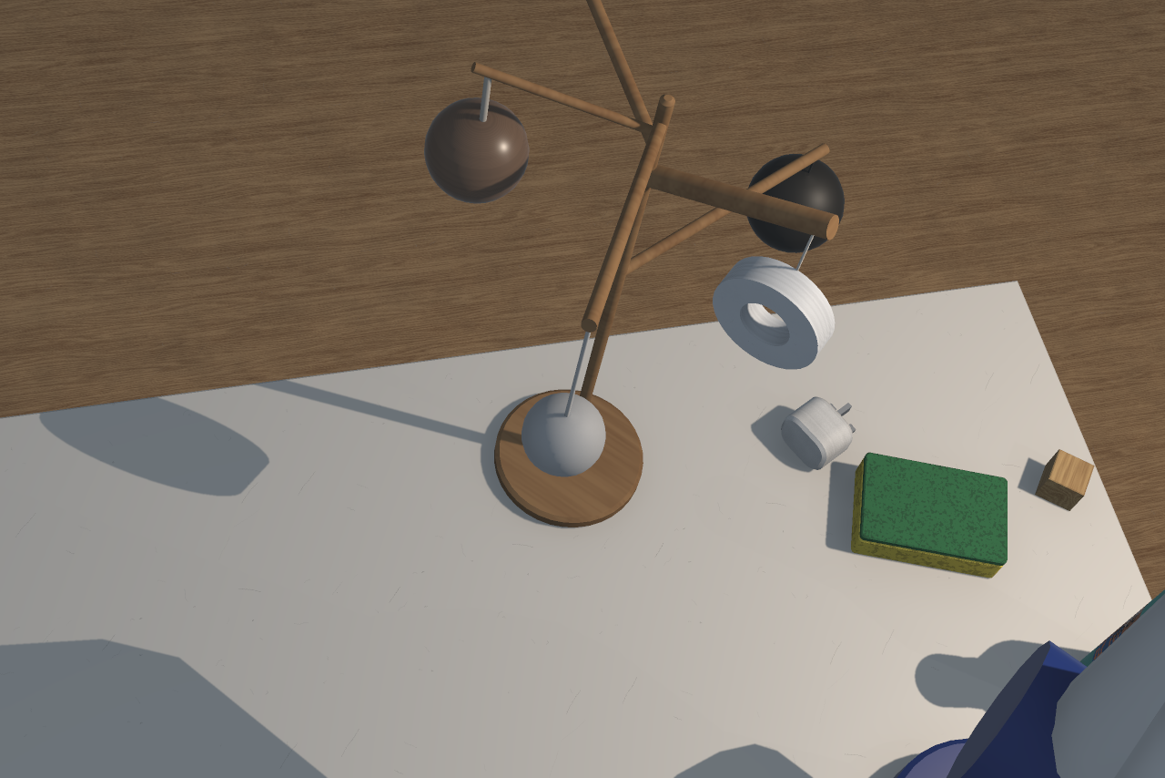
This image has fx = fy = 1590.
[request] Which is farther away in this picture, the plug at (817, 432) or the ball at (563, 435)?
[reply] the plug
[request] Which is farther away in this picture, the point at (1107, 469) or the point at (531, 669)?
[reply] the point at (1107, 469)
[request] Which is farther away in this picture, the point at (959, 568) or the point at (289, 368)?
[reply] the point at (289, 368)
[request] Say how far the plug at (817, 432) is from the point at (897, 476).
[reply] 6.8 centimeters
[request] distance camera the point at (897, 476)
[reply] 118.9 centimeters
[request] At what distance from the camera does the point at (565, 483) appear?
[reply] 116.8 centimeters
